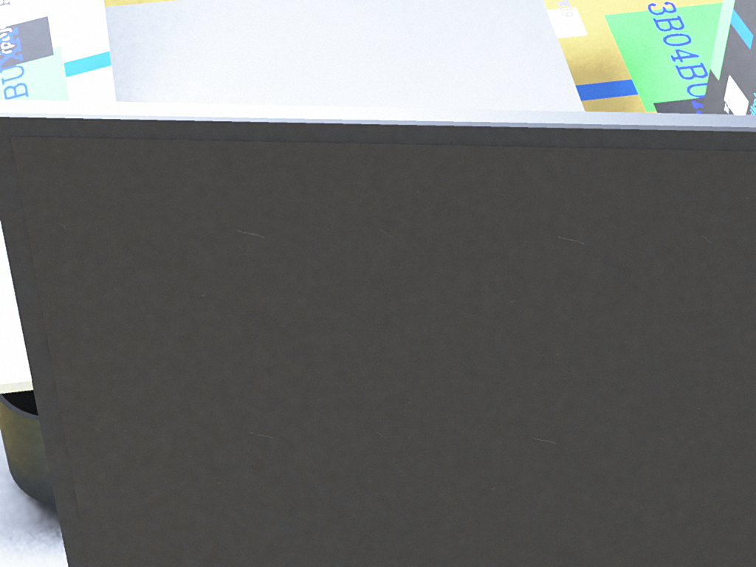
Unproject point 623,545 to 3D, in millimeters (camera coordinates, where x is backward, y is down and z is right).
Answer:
(-729, 108, 102)

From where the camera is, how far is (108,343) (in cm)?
64.3

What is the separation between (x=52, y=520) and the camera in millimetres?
1008

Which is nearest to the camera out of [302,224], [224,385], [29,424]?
[302,224]

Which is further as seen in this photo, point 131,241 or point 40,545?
point 40,545

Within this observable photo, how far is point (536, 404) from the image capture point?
66.4 centimetres

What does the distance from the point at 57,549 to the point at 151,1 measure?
1.686ft

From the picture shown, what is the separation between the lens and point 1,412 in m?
0.977

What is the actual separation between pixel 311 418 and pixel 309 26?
429mm

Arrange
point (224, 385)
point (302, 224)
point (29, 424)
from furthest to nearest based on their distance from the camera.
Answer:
point (29, 424)
point (224, 385)
point (302, 224)

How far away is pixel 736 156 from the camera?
0.572 metres

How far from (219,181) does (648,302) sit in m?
0.158

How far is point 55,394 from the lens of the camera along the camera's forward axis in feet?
2.181

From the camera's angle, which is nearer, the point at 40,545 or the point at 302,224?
the point at 302,224

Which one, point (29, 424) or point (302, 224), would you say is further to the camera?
point (29, 424)

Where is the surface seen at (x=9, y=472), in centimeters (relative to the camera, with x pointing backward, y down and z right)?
(-103.1, 11.0, -21.5)

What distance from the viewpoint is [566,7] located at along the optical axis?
1.356 meters

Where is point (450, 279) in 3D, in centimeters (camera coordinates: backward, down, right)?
(-61.6, -0.1, 2.5)

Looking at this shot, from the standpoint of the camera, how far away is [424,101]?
1.004 meters

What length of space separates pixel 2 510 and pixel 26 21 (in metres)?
0.302

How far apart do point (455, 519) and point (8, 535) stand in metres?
0.374

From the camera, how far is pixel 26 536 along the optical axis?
39.37 inches

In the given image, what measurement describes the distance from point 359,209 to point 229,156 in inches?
1.90
